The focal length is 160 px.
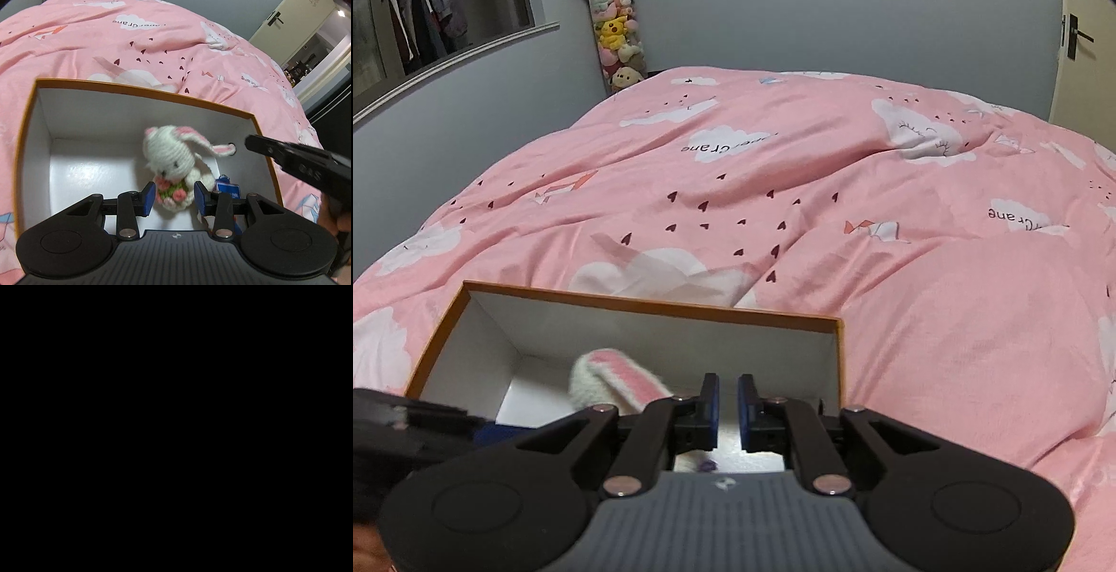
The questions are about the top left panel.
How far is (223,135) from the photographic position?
11.59 inches

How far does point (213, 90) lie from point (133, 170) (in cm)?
26.5

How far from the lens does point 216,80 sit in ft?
1.261

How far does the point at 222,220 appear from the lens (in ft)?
0.231

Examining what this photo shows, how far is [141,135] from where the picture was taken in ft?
0.782

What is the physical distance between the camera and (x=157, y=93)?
0.529ft

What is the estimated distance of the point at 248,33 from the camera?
1582 mm

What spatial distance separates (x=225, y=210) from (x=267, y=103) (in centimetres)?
36.1

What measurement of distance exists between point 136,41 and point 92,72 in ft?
0.481

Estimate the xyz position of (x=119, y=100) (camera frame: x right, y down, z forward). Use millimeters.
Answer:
(-58, -47, 157)

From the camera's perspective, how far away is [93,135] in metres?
0.208

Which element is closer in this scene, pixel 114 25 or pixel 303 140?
pixel 114 25

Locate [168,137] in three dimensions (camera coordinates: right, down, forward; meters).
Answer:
(-0.008, -0.008, 0.158)

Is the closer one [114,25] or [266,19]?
[114,25]

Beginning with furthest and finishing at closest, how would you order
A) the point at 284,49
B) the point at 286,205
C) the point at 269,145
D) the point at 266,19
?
1. the point at 284,49
2. the point at 266,19
3. the point at 286,205
4. the point at 269,145

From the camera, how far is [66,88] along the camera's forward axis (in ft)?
0.392

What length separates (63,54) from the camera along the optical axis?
0.196 meters

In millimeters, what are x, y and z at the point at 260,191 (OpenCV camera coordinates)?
(134, 71, 230)

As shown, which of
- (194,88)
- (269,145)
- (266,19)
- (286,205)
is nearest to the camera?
(269,145)

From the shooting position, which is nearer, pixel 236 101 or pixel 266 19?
pixel 236 101

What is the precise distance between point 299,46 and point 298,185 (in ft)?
8.336

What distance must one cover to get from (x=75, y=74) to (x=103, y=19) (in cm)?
32.0

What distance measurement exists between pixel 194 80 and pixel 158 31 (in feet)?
0.681
